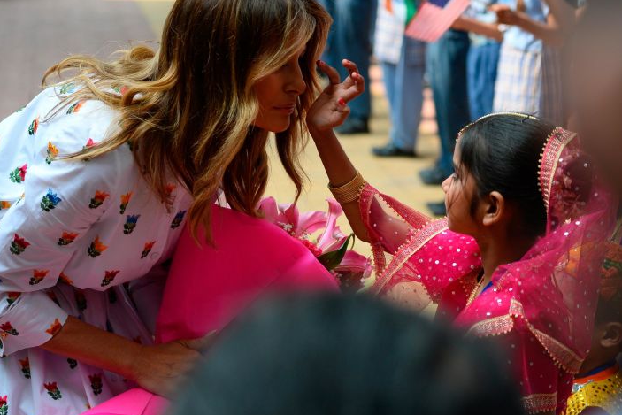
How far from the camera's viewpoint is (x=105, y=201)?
190 centimetres

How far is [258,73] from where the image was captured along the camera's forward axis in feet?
6.34

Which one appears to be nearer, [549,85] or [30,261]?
[30,261]

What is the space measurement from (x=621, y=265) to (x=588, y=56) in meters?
1.50

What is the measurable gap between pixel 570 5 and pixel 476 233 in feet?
7.54

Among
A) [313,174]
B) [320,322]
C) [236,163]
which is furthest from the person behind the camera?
[313,174]

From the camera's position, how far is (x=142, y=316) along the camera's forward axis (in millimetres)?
2235

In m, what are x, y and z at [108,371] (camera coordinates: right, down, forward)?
(-0.42, 0.34, 2.11)

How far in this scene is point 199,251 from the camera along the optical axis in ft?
6.80

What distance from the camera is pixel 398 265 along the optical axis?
7.40 ft

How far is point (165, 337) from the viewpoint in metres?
2.08

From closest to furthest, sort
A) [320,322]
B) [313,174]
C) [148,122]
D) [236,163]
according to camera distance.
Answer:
1. [320,322]
2. [148,122]
3. [236,163]
4. [313,174]

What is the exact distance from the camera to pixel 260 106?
6.70 ft

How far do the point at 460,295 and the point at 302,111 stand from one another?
534 mm

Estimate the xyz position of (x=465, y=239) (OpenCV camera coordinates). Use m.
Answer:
(0.34, 0.07, 2.24)

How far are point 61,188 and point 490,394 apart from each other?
1.39 metres

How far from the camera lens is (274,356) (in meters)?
0.61

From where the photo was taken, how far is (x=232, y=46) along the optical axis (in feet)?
6.29

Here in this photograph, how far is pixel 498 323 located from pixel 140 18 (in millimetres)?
8564

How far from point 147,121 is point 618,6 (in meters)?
1.43

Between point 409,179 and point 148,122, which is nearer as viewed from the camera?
point 148,122

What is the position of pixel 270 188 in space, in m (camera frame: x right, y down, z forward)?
(-0.20, -0.09, 5.11)

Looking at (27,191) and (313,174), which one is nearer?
(27,191)
